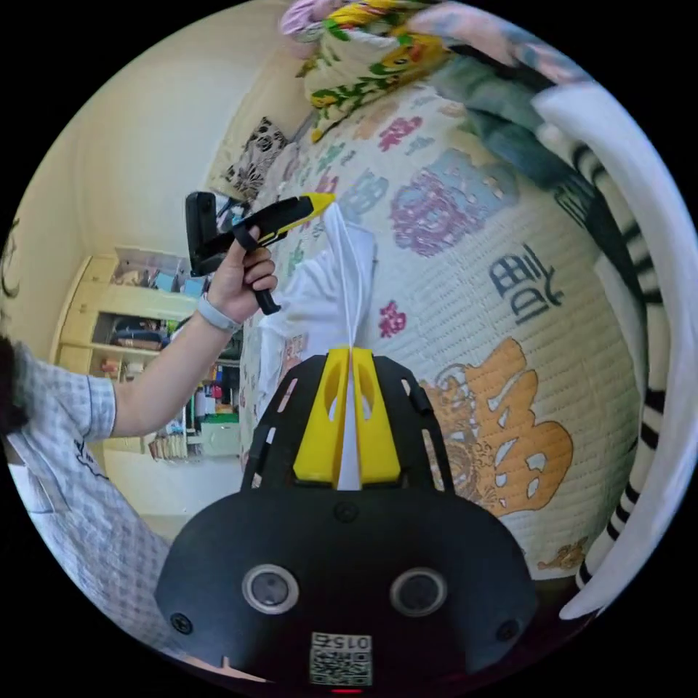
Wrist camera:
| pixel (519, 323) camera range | 14.7 cm |
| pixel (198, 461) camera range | 214.6 cm |
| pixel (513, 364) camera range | 14.9 cm |
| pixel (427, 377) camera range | 21.7 cm |
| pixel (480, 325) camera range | 17.6 cm |
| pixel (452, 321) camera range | 19.9 cm |
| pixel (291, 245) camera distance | 60.2 cm |
